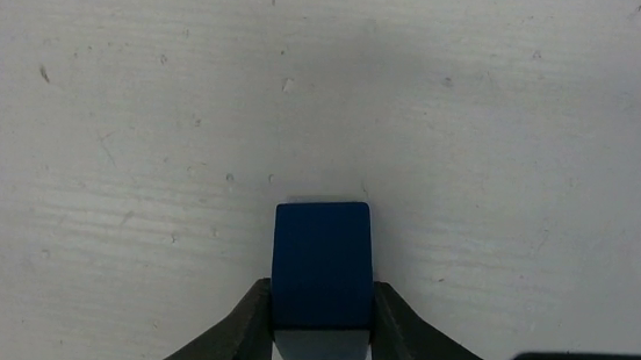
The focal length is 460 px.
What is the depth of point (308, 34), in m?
0.13
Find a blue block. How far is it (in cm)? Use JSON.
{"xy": [322, 266], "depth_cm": 12.9}
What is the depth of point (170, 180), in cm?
14.8
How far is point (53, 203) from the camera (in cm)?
15.3
